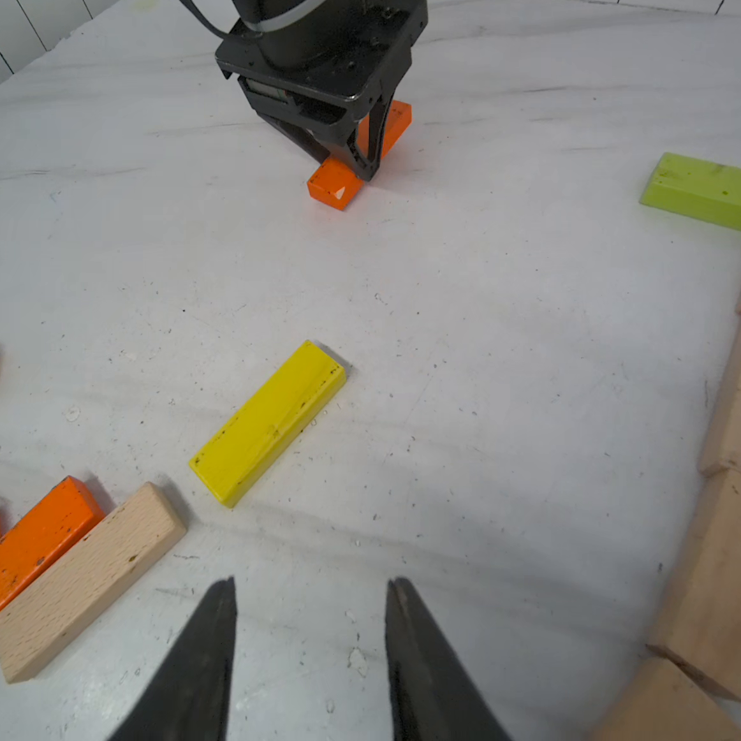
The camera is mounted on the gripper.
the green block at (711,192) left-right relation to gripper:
Right.
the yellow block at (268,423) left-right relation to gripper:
Left.
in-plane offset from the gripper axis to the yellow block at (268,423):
Left: 2.3 cm, down: 3.9 cm.
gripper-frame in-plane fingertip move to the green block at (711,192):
Right: 22.6 cm, up: 5.7 cm.
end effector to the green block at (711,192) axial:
19.5 cm.
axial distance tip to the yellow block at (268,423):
12.0 cm.
